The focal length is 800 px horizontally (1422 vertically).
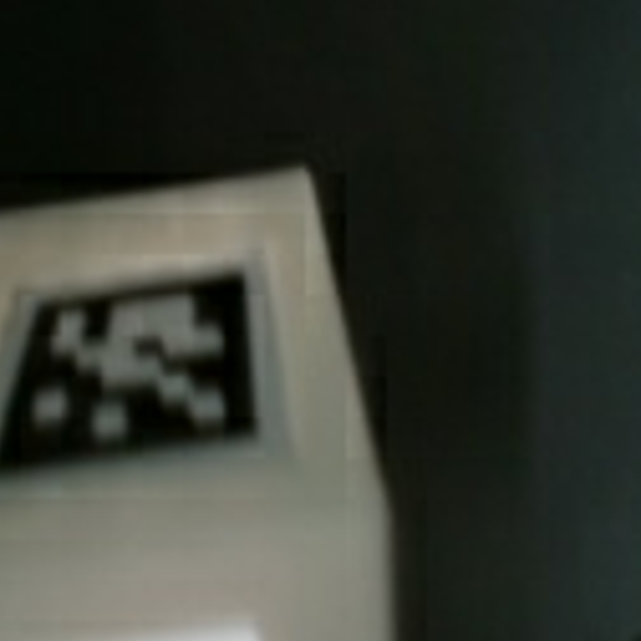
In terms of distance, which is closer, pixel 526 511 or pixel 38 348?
pixel 38 348

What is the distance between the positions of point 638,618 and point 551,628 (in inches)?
0.43

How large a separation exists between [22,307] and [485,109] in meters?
0.052

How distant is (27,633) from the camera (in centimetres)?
5.2

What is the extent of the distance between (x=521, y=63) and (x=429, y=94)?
10mm

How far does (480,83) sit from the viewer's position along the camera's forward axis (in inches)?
3.63

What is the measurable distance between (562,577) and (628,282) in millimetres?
23

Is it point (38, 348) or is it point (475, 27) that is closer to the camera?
point (38, 348)

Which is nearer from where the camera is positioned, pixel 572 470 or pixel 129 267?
pixel 129 267

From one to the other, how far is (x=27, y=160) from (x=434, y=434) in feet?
0.169

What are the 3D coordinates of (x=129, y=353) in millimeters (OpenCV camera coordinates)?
(-17, 2, 69)

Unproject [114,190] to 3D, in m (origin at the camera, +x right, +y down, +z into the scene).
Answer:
(-0.023, -0.008, 0.090)

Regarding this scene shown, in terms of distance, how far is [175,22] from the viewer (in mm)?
87

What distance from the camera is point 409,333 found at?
9.7 centimetres

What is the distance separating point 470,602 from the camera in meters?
0.105

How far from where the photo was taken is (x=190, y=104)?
0.089 metres

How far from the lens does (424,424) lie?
0.100 m

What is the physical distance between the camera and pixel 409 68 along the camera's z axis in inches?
3.58

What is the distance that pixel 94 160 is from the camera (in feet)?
0.290

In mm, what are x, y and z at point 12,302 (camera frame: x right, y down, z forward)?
(-30, -1, 77)
